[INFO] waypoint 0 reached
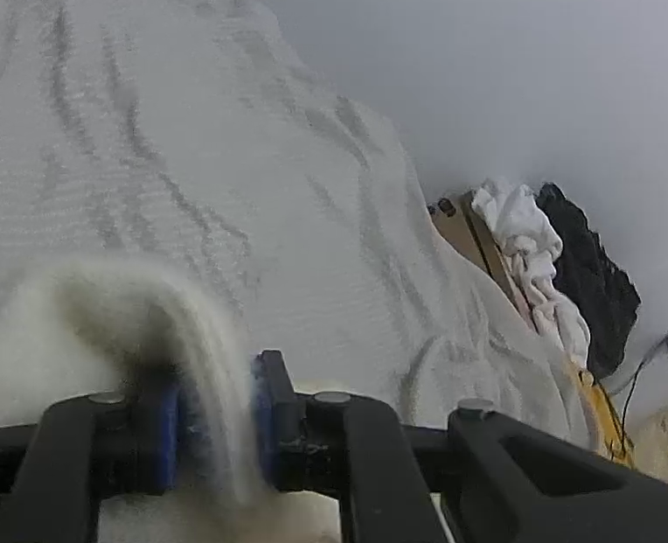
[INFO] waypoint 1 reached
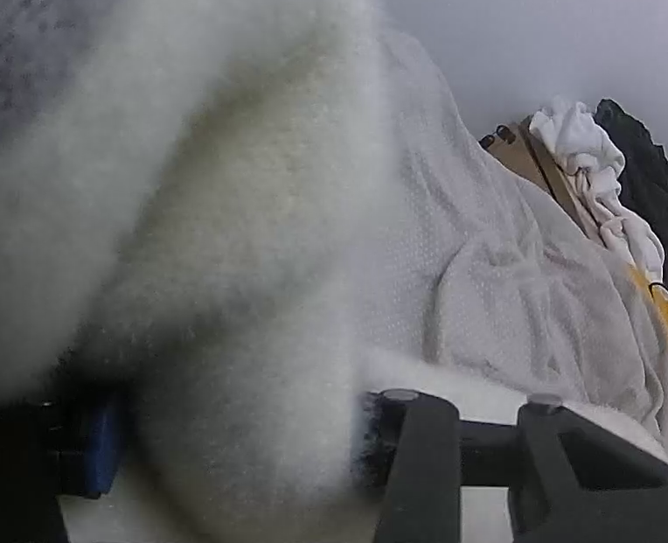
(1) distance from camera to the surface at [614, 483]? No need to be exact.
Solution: Estimated at 9 centimetres.
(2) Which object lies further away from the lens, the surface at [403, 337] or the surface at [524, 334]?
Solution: The surface at [524, 334], by depth.
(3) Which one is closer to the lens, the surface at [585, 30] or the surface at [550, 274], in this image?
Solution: The surface at [550, 274] is nearer the lens.
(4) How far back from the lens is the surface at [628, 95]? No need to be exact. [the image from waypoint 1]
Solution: Its depth is about 123 centimetres.
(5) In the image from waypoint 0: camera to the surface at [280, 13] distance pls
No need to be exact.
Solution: It's 107 centimetres away.
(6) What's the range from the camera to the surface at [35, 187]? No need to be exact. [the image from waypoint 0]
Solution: 24 centimetres, roughly.
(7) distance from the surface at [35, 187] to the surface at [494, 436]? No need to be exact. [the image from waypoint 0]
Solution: About 21 centimetres, straight-line.
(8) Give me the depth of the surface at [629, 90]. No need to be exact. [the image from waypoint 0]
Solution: Around 120 centimetres.
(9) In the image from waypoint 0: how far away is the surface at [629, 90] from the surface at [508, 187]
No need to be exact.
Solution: About 33 centimetres, straight-line.
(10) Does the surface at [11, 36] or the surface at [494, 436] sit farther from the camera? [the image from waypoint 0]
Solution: The surface at [11, 36], by depth.
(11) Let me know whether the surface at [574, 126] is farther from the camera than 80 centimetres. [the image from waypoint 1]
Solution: Yep.
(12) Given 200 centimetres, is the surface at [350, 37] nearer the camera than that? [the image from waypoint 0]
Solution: Yep.
